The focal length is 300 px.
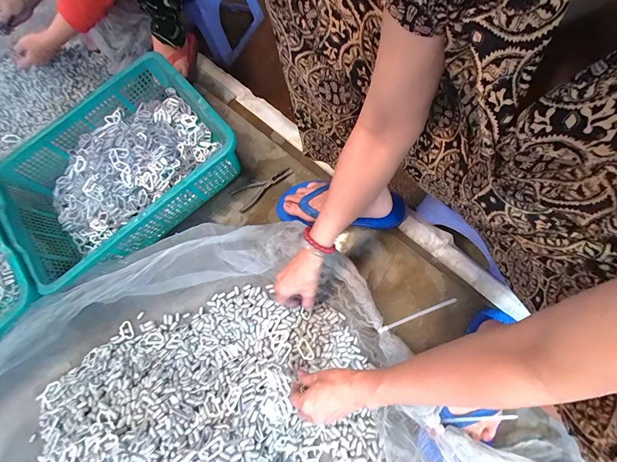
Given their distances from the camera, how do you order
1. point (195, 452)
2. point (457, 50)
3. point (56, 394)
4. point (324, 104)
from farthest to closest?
point (56, 394), point (195, 452), point (324, 104), point (457, 50)

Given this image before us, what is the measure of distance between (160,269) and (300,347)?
0.295 metres

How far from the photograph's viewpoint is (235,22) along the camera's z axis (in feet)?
3.199

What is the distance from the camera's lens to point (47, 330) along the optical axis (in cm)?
55.9

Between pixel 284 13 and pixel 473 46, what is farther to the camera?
pixel 284 13

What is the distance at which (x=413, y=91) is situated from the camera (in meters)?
0.308

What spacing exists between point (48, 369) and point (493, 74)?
0.872 meters

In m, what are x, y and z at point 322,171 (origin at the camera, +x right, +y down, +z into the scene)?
(0.034, -0.138, 0.710)

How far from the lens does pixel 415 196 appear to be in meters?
0.761

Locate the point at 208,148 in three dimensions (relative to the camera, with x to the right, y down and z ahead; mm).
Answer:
(-240, -199, 731)

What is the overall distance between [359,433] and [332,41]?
57.3 centimetres

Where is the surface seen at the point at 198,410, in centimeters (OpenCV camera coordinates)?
(-18.7, 30.5, 51.4)

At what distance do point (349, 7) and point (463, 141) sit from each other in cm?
20.7

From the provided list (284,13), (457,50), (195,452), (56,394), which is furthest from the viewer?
(56,394)

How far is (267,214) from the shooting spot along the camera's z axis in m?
0.676

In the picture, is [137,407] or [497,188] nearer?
[497,188]

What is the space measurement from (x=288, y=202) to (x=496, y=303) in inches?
16.85

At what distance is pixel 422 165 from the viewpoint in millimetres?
445

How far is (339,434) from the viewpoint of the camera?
0.510 meters

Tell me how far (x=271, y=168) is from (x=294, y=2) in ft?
1.284

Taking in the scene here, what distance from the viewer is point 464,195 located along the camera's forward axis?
421 millimetres

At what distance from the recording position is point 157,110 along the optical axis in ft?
2.473

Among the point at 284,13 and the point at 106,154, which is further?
the point at 106,154
